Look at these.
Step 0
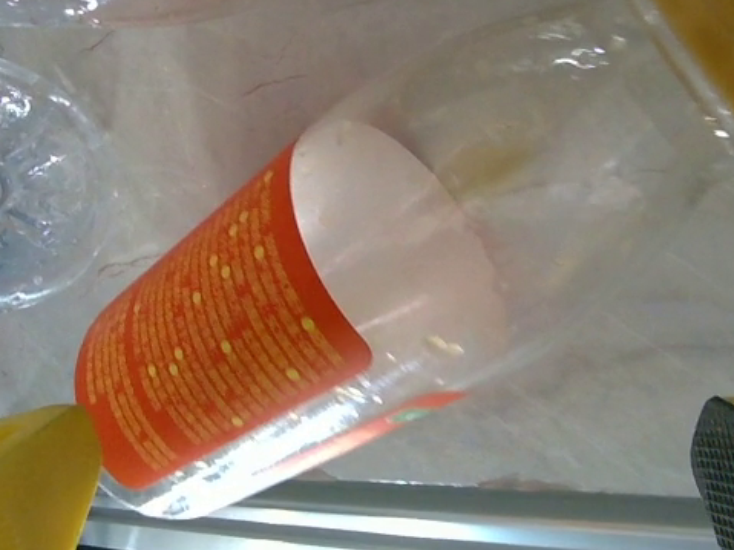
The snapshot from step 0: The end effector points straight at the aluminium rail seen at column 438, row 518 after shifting 1.5 cm to the right and 10.0 cm down.
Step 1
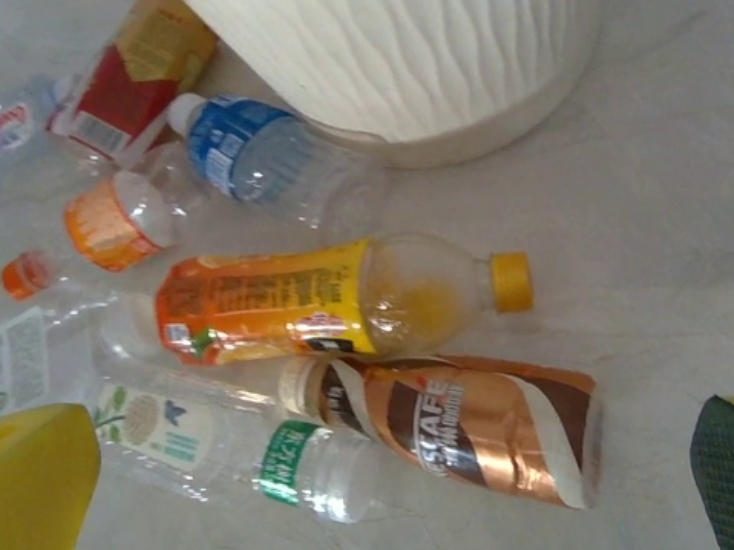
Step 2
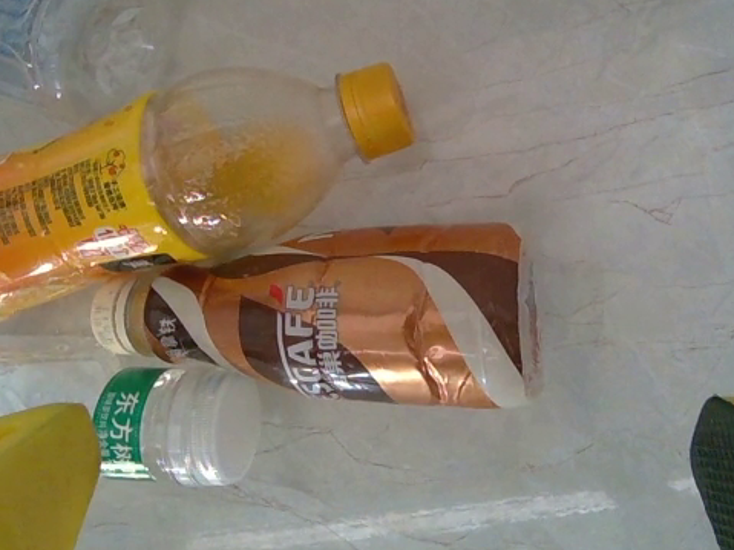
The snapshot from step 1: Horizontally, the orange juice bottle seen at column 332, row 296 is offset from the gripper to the left.
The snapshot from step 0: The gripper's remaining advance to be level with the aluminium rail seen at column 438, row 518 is 5.9 cm.
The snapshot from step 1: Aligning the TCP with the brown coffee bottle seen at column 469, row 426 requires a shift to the right.
